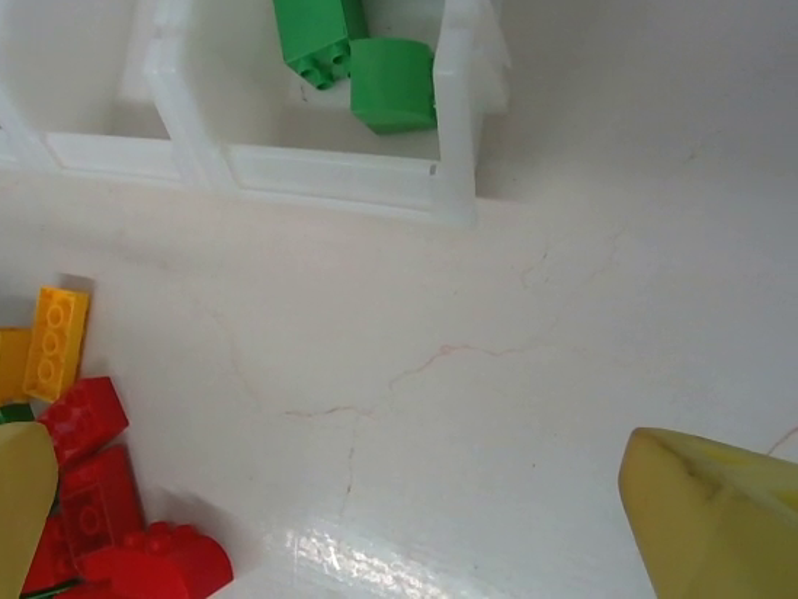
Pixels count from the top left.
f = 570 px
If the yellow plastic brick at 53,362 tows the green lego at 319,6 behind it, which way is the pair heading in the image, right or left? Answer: Left
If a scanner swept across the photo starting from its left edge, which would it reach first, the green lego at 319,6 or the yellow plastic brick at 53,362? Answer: The yellow plastic brick
